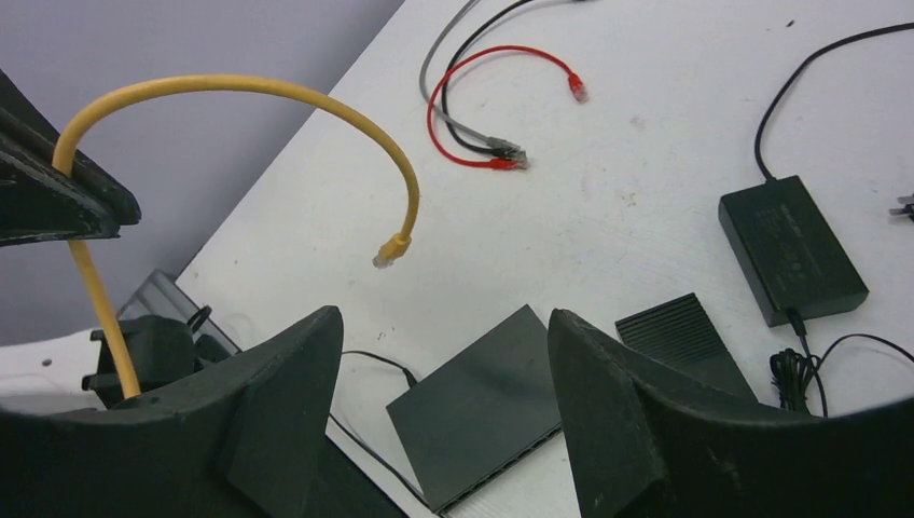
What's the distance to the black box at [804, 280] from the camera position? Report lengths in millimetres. roughly 327mm
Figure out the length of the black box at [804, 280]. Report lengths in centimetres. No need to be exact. roughly 11cm
